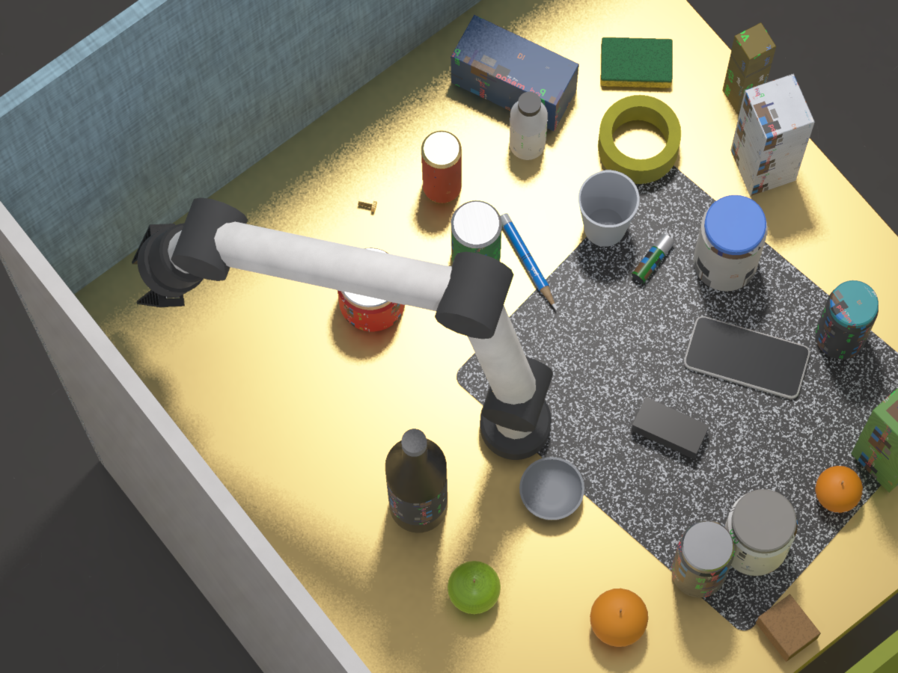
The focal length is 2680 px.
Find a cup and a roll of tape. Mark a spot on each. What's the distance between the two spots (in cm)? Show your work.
Cup: pixel (608, 206), depth ≈ 357.5 cm
Roll of tape: pixel (645, 113), depth ≈ 359.8 cm
Gap in the image plane ≈ 13.7 cm
Depth gap = 359.8 − 357.5 = 2.3 cm
Distance = √(gap in the image plane² + depth gap²) = √(13.7² + 2.3²) = 13.9 cm
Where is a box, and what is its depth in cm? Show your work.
Location: (788, 627)
Edges: (772, 607), (804, 648)
Apparent size = √((804 − 772)² + (648 − 607)²) = 52 px
Physical size ≈ 6.5 cm
Depth = focal length × physical size / apparent size = 2680 × 6.5 / 52 = 335.0 cm
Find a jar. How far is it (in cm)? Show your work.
Location: (847, 319)
Edges: (824, 309), (870, 330)
Apparent size = √((870 − 824)² + (330 − 309)²) = 51 px
Physical size ≈ 6.4 cm
Depth = focal length × physical size / apparent size = 2680 × 6.4 / 51 = 336.3 cm
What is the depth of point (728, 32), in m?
4.476
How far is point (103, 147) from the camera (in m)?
3.236
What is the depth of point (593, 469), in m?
3.473
